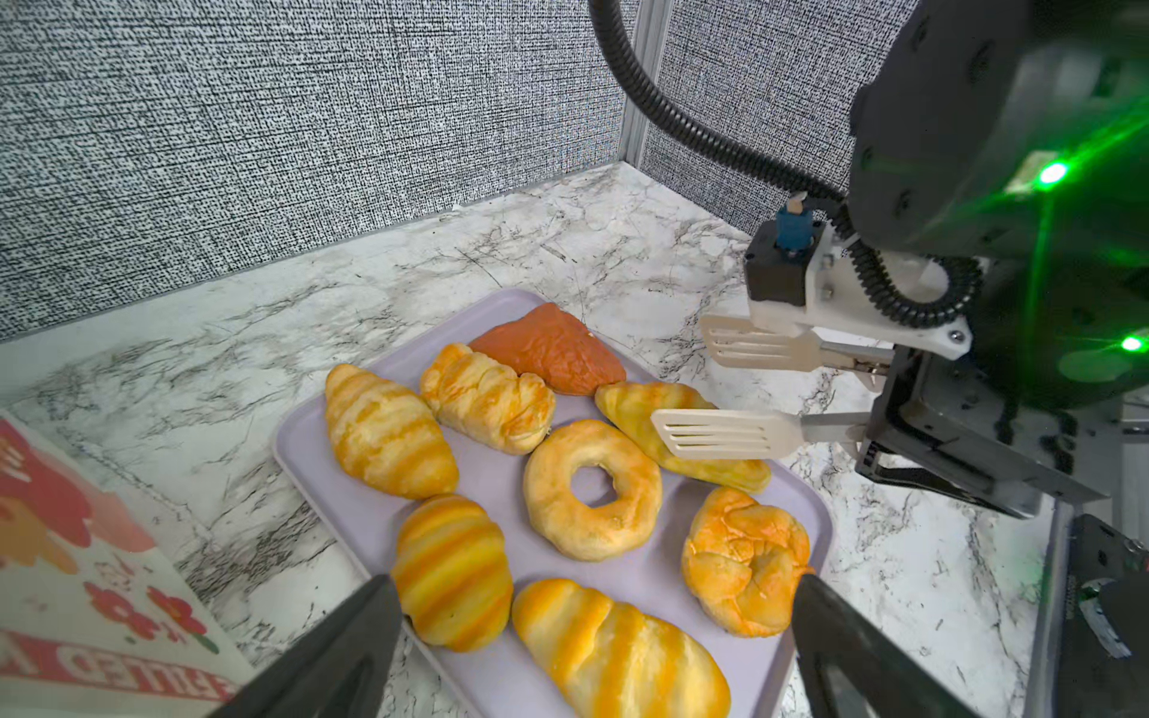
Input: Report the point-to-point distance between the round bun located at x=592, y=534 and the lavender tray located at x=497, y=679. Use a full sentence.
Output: As the crow flies, the round bun located at x=592, y=534 to the lavender tray located at x=497, y=679 is 94 millimetres.
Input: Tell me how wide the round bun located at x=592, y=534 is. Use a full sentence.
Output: The width of the round bun located at x=592, y=534 is 99 millimetres.
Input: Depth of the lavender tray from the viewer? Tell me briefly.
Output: The lavender tray is at a depth of 236 millimetres.
